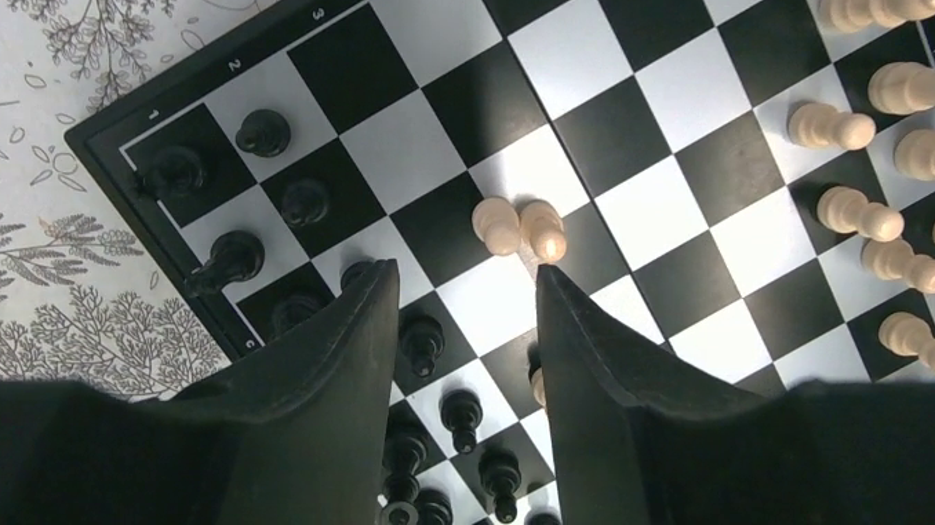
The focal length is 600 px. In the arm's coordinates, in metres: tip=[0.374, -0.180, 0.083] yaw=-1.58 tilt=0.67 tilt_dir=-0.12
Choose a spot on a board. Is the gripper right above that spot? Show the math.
Board: at (563, 50)
Where the gripper would land: (457, 219)
Gap right in the picture ≈ 0.035 m
Gap up in the picture ≈ 0.057 m
Picture right, in the arm's axes = (cos(yaw), sin(yaw)) = (cos(-1.58), sin(-1.58)) = (-0.009, -1.000)
Picture up, in the arm's axes = (-sin(yaw), cos(yaw)) = (1.000, -0.009)
Move = gap right × picture right + gap up × picture up = 0.035 × (-0.009, -1.000) + 0.057 × (1.000, -0.009) = (0.057, -0.036) m
Target = tip + move = (0.374, -0.180) + (0.057, -0.036) = (0.431, -0.216) m
Distance to move = √(0.057² + (-0.036)²) = 0.067 m
Lined up (within 0.02 m)? 0.067 ≥ 0.02, so no
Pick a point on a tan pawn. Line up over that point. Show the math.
Tan pawn: at (903, 332)
Where the gripper would land: (457, 219)
Gap right in the picture ≈ 0.168 m
Gap up in the picture ≈ -0.044 m
Picture right, in the arm's axes = (cos(yaw), sin(yaw)) = (cos(-1.58), sin(-1.58)) = (-0.009, -1.000)
Picture up, in the arm's axes = (-sin(yaw), cos(yaw)) = (1.000, -0.009)
Move = gap right × picture right + gap up × picture up = 0.168 × (-0.009, -1.000) + (-0.044) × (1.000, -0.009) = (-0.046, -0.168) m
Target = tip + move = (0.374, -0.180) + (-0.046, -0.168) = (0.328, -0.348) m
Distance to move = √((-0.046)² + (-0.168)²) = 0.174 m
Already lined up (within 0.02 m)? 0.174 ≥ 0.02, so no
